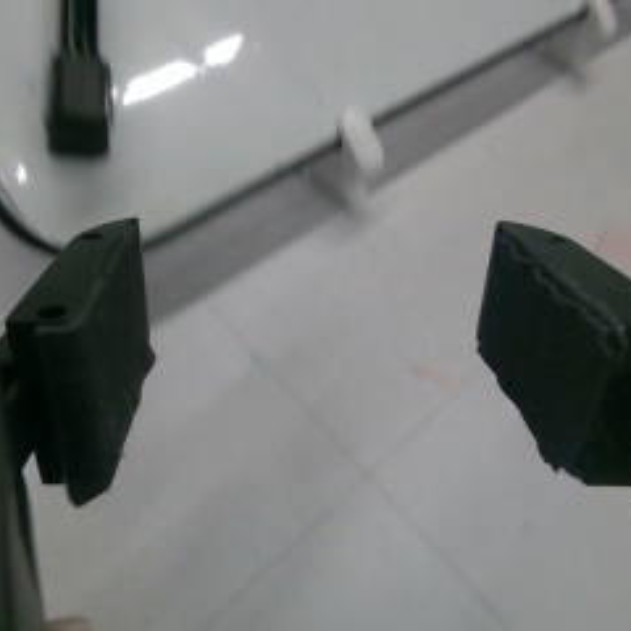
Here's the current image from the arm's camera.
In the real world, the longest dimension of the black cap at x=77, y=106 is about 1.0 inches.
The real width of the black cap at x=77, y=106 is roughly 0.6 inches.
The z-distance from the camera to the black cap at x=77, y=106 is 5.8 inches.
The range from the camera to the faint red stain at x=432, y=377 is 7.4 inches.
